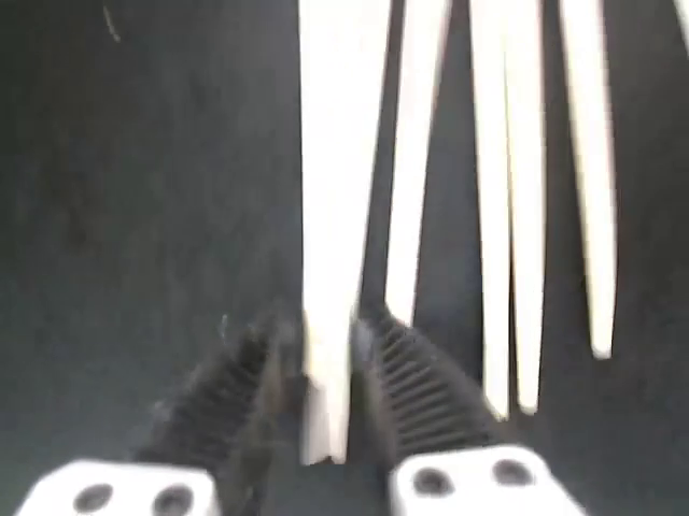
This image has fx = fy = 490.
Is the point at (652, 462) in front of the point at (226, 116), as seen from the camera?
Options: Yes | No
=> No
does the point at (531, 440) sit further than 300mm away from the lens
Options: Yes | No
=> No
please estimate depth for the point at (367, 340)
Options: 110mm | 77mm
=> 110mm
